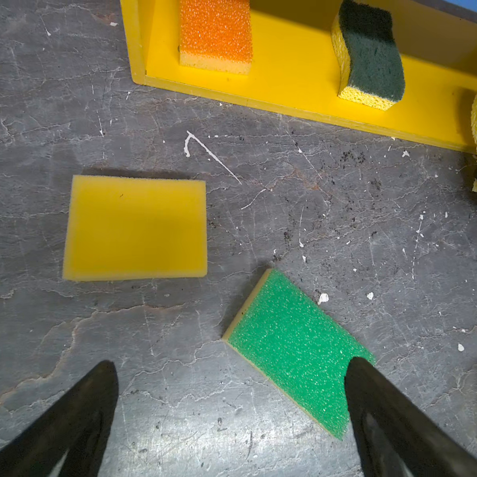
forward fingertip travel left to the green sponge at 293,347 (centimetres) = 8.9
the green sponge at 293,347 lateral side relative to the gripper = right
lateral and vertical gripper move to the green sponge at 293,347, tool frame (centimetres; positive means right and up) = 5.1, -8.9
